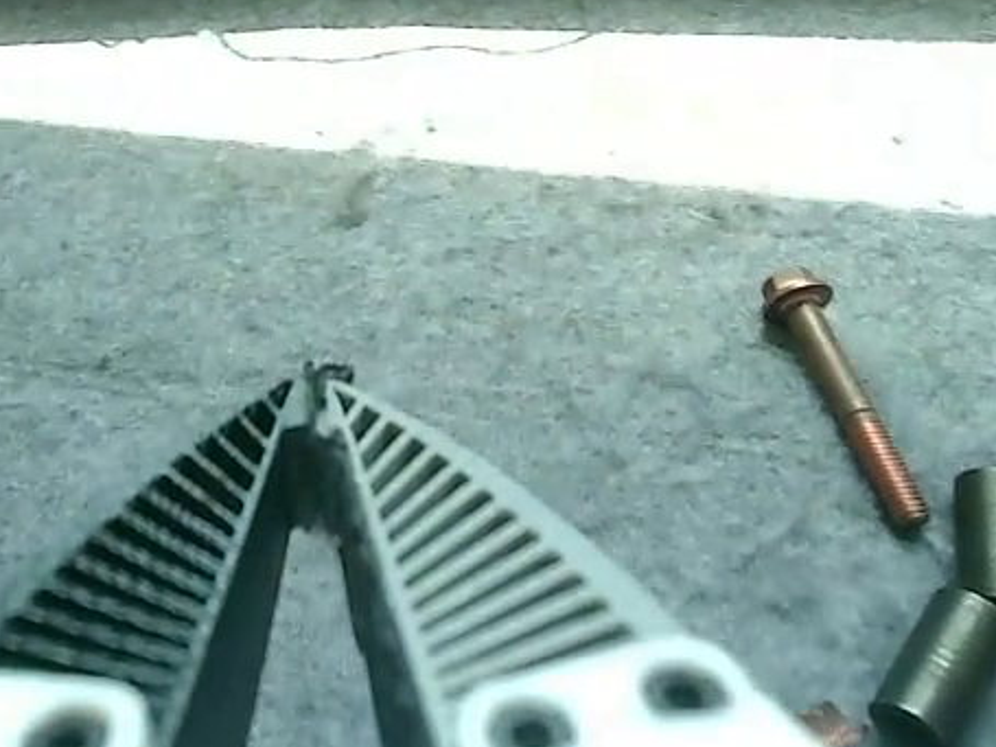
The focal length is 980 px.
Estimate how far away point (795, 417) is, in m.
0.268
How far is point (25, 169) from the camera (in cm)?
35.8
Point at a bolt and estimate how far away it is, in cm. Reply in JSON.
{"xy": [797, 296], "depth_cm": 27.9}
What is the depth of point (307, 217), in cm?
33.1
